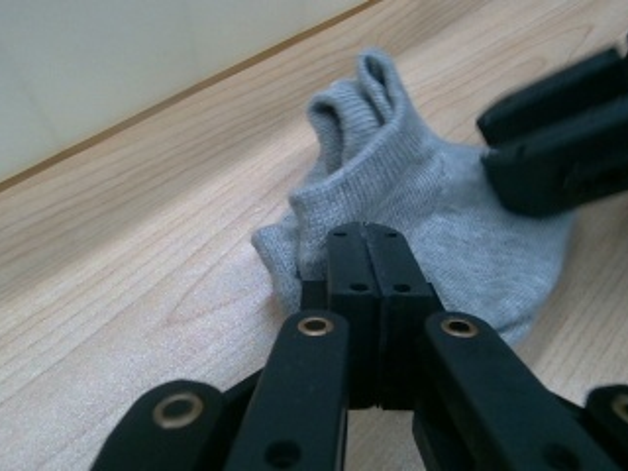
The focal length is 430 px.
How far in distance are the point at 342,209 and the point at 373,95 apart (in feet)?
0.108

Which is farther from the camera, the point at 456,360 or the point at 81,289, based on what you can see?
the point at 81,289

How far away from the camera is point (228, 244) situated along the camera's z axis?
0.132 m

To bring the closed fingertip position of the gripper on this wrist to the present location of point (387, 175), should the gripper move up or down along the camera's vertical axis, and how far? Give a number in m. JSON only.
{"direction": "up", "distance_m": 0.023}

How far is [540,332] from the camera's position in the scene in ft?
0.386

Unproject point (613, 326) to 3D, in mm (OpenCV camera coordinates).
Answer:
(86, 26, 120)

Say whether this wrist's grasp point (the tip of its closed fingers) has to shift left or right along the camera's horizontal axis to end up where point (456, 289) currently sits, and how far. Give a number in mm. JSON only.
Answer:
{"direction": "right", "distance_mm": 22}

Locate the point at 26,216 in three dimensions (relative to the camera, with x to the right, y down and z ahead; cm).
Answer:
(-9.1, -0.6, 13.6)

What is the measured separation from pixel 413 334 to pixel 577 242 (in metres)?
0.095

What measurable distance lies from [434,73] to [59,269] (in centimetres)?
16.6

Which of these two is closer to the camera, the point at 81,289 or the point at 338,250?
the point at 338,250

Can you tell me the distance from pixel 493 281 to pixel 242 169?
0.091 meters

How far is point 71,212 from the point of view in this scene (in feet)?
0.451

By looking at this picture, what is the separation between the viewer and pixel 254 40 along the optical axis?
7.02 inches

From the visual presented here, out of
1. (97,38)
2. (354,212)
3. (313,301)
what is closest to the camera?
(313,301)

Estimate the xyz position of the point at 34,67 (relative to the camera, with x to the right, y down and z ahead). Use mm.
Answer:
(-81, -48, 123)

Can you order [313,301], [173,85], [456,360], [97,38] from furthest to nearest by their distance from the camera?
[173,85] → [97,38] → [313,301] → [456,360]

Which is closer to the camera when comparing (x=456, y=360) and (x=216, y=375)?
(x=456, y=360)

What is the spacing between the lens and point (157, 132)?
0.161 meters

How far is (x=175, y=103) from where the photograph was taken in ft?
0.559

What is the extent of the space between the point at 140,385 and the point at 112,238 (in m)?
0.049

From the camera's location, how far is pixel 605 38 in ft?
0.699

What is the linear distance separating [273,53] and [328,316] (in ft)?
0.516

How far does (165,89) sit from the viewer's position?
162 millimetres

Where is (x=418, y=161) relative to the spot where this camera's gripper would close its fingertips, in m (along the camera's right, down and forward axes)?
(0.016, -0.027, -0.003)

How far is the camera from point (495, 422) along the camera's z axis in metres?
0.049

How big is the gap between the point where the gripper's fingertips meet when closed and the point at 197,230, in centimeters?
5.3
